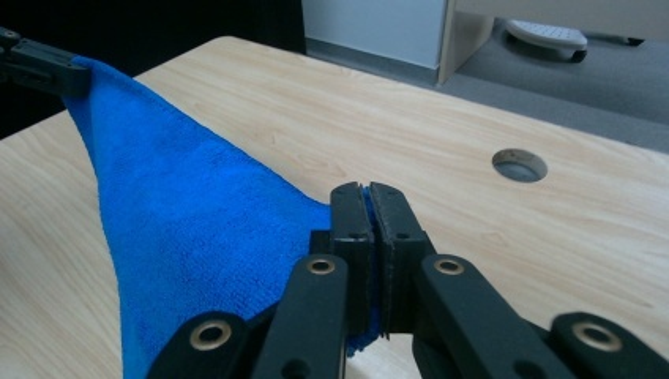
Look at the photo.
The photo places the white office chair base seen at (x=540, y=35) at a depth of 1.560 meters.
